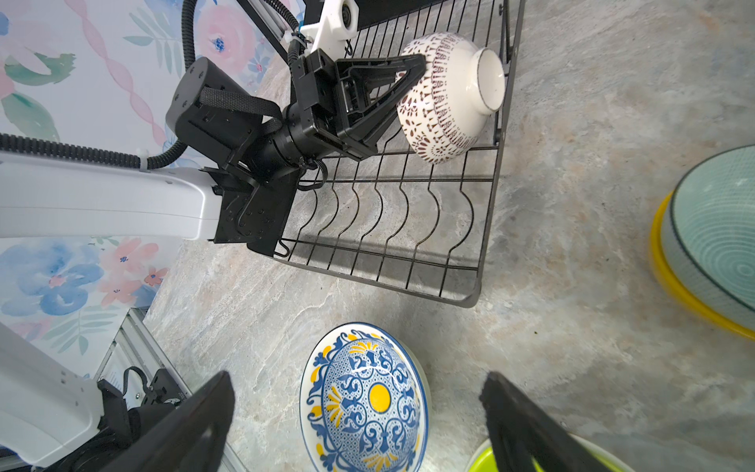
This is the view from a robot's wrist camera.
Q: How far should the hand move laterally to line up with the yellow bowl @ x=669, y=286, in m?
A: right by 0.204 meters
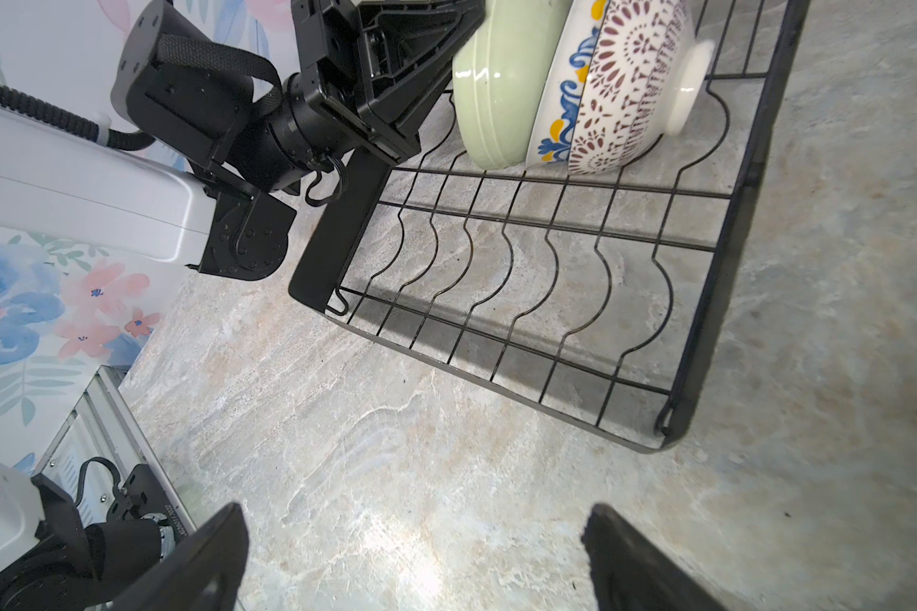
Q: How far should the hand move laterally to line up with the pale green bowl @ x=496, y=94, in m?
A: right by 0.045 meters
